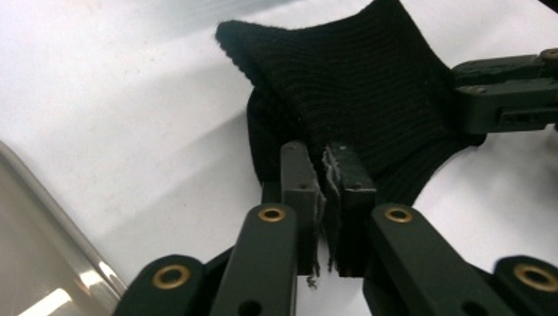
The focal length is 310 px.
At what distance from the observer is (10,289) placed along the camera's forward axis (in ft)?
0.299

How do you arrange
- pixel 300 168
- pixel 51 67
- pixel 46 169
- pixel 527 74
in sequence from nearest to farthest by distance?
pixel 300 168, pixel 46 169, pixel 51 67, pixel 527 74

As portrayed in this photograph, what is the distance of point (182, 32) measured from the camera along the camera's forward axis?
163 mm

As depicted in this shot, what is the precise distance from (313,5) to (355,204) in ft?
0.567

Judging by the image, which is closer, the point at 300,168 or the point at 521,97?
the point at 300,168

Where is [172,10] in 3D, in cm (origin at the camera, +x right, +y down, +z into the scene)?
(-5.7, -7.9, 16.9)

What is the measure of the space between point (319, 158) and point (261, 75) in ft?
0.111

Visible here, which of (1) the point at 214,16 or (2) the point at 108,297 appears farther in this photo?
(1) the point at 214,16

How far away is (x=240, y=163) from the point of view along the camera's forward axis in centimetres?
13.4

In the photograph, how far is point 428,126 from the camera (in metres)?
0.153

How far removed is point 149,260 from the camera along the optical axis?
0.348 ft

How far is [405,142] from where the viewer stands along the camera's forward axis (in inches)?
5.53

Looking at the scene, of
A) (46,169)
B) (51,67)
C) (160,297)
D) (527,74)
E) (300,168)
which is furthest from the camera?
(527,74)

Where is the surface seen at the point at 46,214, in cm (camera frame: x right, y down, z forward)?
(-7.7, 1.9, 10.3)

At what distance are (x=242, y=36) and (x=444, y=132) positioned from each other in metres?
0.114

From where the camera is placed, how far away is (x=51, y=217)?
10.3 centimetres

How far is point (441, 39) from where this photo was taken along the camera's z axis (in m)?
0.229

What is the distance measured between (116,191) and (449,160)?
0.532 ft

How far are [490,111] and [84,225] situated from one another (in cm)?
17.7

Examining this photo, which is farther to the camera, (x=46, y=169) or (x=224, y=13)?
(x=224, y=13)

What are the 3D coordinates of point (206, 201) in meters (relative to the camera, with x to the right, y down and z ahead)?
(-0.028, 0.017, 0.122)

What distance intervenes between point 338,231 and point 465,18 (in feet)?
0.864

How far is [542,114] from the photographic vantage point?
0.137 m
